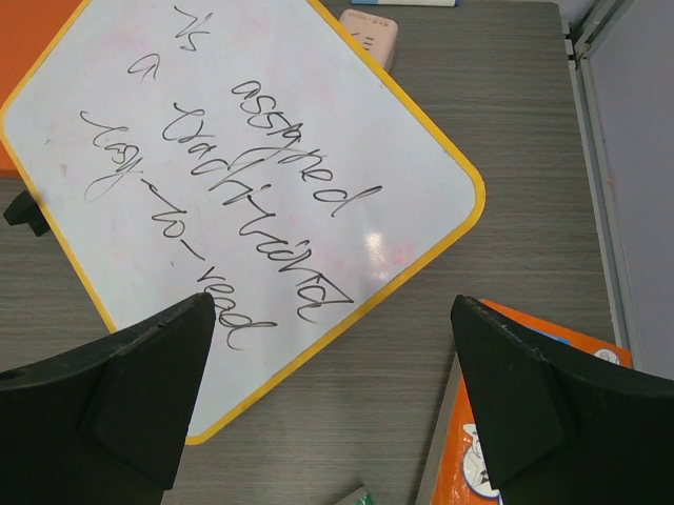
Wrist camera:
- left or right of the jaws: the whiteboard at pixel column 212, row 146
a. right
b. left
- b. left
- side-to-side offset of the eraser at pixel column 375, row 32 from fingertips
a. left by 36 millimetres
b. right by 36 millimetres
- b. right by 36 millimetres
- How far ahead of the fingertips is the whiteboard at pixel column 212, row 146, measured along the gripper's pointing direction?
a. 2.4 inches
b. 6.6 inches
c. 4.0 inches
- b. 6.6 inches
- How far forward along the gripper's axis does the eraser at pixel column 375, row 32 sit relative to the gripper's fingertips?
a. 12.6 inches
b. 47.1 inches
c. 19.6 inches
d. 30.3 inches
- a. 12.6 inches
